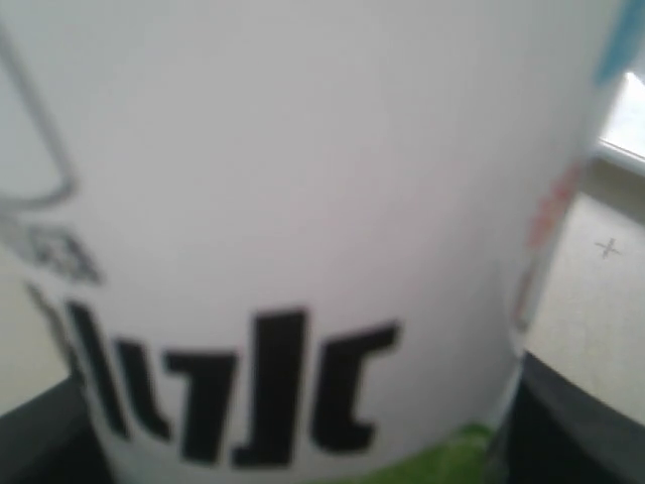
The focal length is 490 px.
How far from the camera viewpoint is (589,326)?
148 millimetres

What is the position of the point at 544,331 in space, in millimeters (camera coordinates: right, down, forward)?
(67, 33, 150)

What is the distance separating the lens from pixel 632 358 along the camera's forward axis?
0.454 feet

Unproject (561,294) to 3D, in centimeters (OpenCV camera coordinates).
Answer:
(7.6, 2.4, 15.8)

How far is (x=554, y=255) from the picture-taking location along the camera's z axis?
0.535 ft

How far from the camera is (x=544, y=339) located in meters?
0.148

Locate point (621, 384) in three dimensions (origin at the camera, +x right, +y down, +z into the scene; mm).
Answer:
(80, 44, 134)

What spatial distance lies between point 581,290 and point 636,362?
0.027 meters

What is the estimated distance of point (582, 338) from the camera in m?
0.146

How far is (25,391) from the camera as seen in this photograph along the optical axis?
17.7 cm

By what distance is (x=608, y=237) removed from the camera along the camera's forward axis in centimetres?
17.1

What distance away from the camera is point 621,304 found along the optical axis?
5.97 inches

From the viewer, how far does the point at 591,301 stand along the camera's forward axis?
6.07 inches
